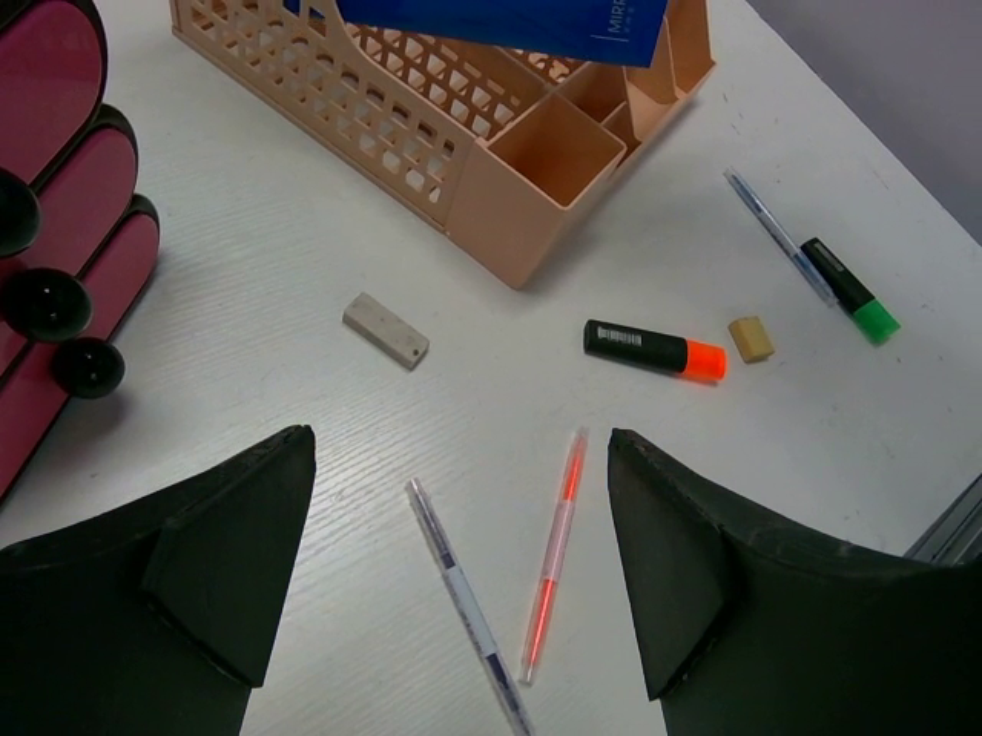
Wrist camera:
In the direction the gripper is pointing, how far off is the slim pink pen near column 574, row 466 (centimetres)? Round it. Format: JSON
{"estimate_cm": 11}

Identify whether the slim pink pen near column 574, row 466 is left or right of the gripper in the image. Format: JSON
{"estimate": "right"}

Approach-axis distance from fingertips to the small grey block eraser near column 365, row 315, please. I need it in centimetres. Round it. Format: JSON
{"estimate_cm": 18}

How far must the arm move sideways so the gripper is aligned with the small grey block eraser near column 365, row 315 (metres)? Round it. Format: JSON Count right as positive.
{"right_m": -0.07}

